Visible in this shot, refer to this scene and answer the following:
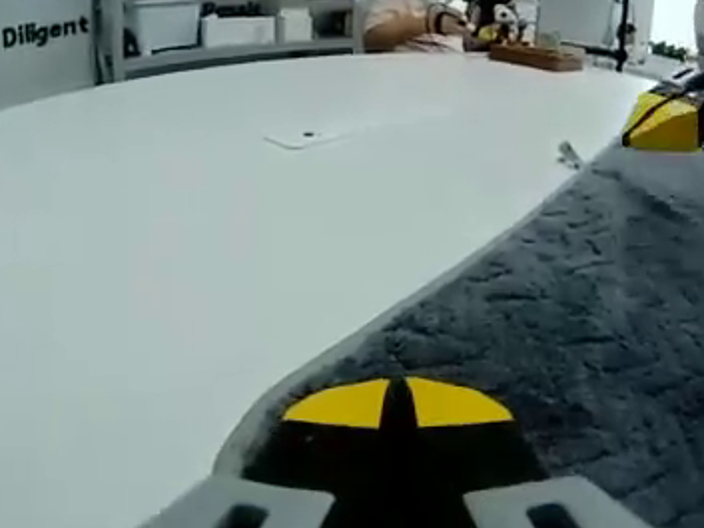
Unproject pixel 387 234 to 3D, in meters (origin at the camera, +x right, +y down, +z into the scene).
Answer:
(0.019, -0.016, 0.223)

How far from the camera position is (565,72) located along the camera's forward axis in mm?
1081

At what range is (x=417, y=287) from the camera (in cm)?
18.2

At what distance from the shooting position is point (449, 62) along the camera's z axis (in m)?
1.005

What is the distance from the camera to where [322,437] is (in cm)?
8.8

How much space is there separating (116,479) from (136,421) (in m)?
0.023

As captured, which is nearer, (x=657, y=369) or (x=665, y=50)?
(x=657, y=369)

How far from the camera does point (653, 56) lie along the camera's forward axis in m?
2.631

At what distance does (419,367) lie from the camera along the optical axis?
13.1 centimetres

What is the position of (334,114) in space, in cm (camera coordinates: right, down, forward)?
(-2.2, -16.5, 44.7)

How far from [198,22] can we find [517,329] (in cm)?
238.2

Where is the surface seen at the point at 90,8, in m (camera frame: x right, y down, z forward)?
(-1.531, -1.332, 1.705)

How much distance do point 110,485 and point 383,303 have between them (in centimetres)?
12.4

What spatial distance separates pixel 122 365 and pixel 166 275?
5.8 cm

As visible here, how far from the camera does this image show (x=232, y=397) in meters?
0.129

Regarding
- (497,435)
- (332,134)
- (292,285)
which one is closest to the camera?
(497,435)

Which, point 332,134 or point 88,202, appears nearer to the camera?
point 88,202

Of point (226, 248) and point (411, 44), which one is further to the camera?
point (411, 44)

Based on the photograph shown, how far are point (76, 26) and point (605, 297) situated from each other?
2.613 meters

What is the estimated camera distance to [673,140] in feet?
0.607

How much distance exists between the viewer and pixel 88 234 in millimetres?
210

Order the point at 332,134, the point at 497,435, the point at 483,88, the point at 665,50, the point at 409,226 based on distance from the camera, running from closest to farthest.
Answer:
the point at 497,435 < the point at 409,226 < the point at 332,134 < the point at 483,88 < the point at 665,50

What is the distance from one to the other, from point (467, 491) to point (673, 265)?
192 mm
